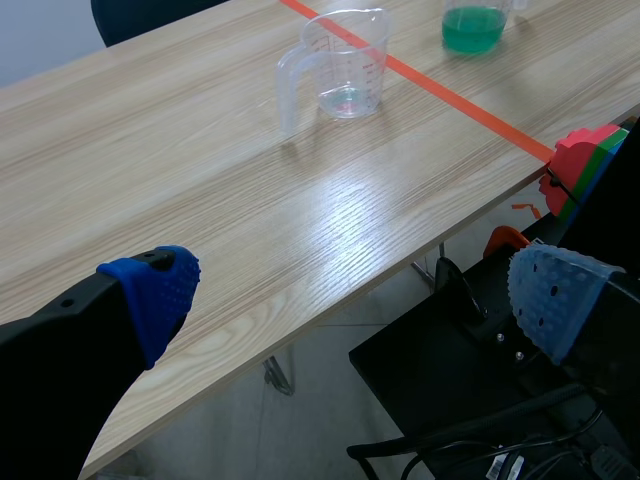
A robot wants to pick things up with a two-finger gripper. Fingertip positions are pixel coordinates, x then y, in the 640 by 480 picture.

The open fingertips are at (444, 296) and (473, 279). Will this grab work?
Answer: Yes

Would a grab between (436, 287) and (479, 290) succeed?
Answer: Yes

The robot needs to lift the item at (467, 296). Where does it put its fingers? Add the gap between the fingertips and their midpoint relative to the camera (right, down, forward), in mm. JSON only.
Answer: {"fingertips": [[448, 293], [468, 280]], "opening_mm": 35, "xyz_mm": [187, 53, 542]}

